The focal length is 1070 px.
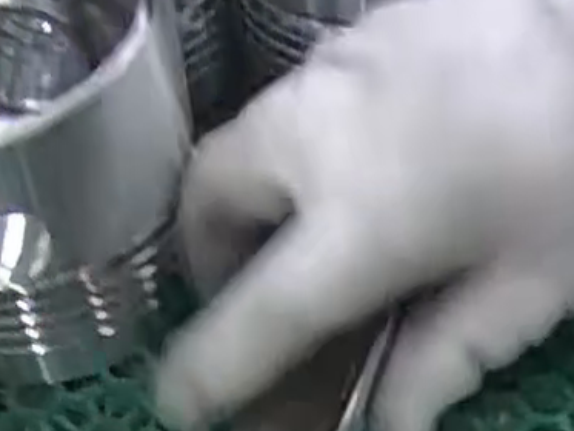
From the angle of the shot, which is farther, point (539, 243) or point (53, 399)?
point (53, 399)

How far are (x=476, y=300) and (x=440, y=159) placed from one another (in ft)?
0.11

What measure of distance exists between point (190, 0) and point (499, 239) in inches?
5.09

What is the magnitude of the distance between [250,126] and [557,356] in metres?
0.09

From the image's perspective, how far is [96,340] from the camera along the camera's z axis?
0.27 metres

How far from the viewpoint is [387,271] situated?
0.23m

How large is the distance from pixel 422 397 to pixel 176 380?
0.183ft

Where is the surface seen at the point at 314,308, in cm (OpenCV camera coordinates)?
(0.6, 2.0, 22.9)

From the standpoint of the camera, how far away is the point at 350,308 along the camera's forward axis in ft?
0.75

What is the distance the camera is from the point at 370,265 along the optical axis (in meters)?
0.23

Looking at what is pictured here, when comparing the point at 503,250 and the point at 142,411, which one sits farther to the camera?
the point at 142,411

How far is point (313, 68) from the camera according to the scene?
0.827ft

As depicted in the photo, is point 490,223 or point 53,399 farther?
point 53,399

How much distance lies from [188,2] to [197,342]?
0.12 meters

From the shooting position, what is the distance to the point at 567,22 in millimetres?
254

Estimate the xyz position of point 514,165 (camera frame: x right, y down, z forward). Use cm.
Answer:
(4.7, -1.0, 22.5)

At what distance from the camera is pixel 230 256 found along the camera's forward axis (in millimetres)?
246

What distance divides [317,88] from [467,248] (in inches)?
1.99

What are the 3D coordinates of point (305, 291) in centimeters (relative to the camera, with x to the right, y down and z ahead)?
(0.4, 1.6, 22.9)

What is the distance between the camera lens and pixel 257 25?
1.028 ft

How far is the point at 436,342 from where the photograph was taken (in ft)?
0.78
